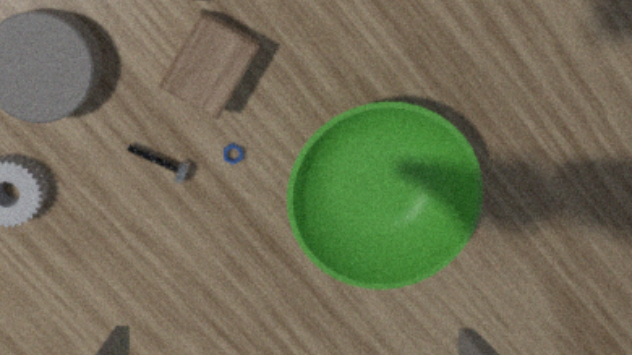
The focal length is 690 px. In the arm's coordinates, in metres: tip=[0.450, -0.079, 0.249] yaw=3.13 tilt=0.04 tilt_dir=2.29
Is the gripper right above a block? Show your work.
Block: at (209, 64)
Going straight down, the gripper lands at: (259, 113)
Gap right in the image: about -0.024 m
Gap up in the image: about 0.030 m
Image right, in the arm's axes = (cos(yaw), sin(yaw)) = (cos(3.13), sin(3.13)) = (-1.000, 0.012)
Image up, in the arm's axes = (-sin(yaw), cos(yaw)) = (-0.012, -1.000)
Move = gap right * image right + gap up * image up = -0.024 * (-1.000, 0.012) + 0.030 * (-0.012, -1.000) = (0.024, -0.030) m
New position = tip + move = (0.450, -0.079) + (0.024, -0.030) = (0.474, -0.109) m
Distance to move = sqrt(0.024^2 + (-0.030)^2) = 0.038 m
Lined up (within 0.02 m)? 0.038 >= 0.02, so no
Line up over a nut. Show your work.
Nut: at (227, 158)
Going straight down, the gripper lands at: (259, 113)
Gap right in the image: about -0.017 m
Gap up in the image: about -0.023 m
Image right, in the arm's axes = (cos(yaw), sin(yaw)) = (cos(3.13), sin(3.13)) = (-1.000, 0.012)
Image up, in the arm's axes = (-sin(yaw), cos(yaw)) = (-0.012, -1.000)
Move = gap right * image right + gap up * image up = -0.017 * (-1.000, 0.012) + (-0.023) * (-0.012, -1.000) = (0.017, 0.023) m
New position = tip + move = (0.450, -0.079) + (0.017, 0.023) = (0.467, -0.056) m
Distance to move = sqrt(0.017^2 + 0.023^2) = 0.029 m
Already lined up (within 0.02 m)? 0.029 >= 0.02, so no
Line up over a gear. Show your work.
Gear: at (4, 203)
Going straight down, the gripper lands at: (259, 113)
Gap right in the image: about -0.132 m
Gap up in the image: about -0.046 m
Image right, in the arm's axes = (cos(yaw), sin(yaw)) = (cos(3.13), sin(3.13)) = (-1.000, 0.012)
Image up, in the arm's axes = (-sin(yaw), cos(yaw)) = (-0.012, -1.000)
Move = gap right * image right + gap up * image up = -0.132 * (-1.000, 0.012) + (-0.046) * (-0.012, -1.000) = (0.133, 0.044) m
New position = tip + move = (0.450, -0.079) + (0.133, 0.044) = (0.583, -0.035) m
Distance to move = sqrt(0.133^2 + 0.044^2) = 0.140 m
Already lined up (within 0.02 m)? 0.140 >= 0.02, so no
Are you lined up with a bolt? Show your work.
Bolt: at (161, 162)
Going straight down, the gripper lands at: (259, 113)
Gap right in the image: about -0.051 m
Gap up in the image: about -0.025 m
Image right, in the arm's axes = (cos(yaw), sin(yaw)) = (cos(3.13), sin(3.13)) = (-1.000, 0.012)
Image up, in the arm's axes = (-sin(yaw), cos(yaw)) = (-0.012, -1.000)
Move = gap right * image right + gap up * image up = -0.051 * (-1.000, 0.012) + (-0.025) * (-0.012, -1.000) = (0.051, 0.024) m
New position = tip + move = (0.450, -0.079) + (0.051, 0.024) = (0.501, -0.055) m
Distance to move = sqrt(0.051^2 + 0.024^2) = 0.056 m
Lined up (within 0.02 m)? 0.056 >= 0.02, so no
